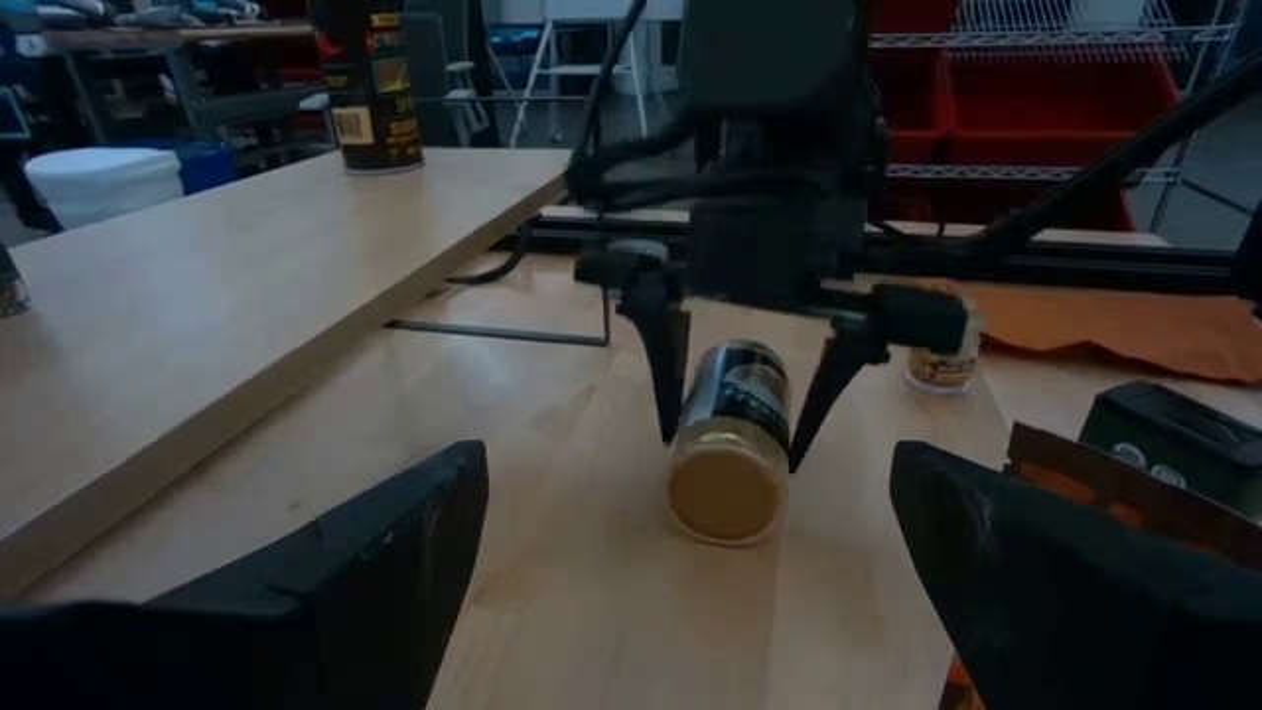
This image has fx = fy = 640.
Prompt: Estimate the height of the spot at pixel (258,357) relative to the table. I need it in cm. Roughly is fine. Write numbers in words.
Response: Fifteen centimetres

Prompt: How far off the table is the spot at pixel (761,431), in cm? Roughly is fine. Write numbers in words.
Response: Six centimetres

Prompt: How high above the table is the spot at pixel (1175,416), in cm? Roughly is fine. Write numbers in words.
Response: Eight centimetres

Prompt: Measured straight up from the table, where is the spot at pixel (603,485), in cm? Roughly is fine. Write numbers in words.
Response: Zero centimetres

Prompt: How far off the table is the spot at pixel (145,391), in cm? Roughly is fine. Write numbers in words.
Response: Fifteen centimetres

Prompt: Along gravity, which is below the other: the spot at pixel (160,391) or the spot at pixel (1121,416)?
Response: The spot at pixel (1121,416)

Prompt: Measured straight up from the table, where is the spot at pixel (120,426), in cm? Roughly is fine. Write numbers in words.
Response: Fifteen centimetres

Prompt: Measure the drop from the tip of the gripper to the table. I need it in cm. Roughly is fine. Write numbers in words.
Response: Seventeen centimetres

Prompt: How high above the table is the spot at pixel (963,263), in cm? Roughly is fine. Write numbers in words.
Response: Zero centimetres

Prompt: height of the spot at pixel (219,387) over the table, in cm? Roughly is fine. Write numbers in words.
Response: Fifteen centimetres

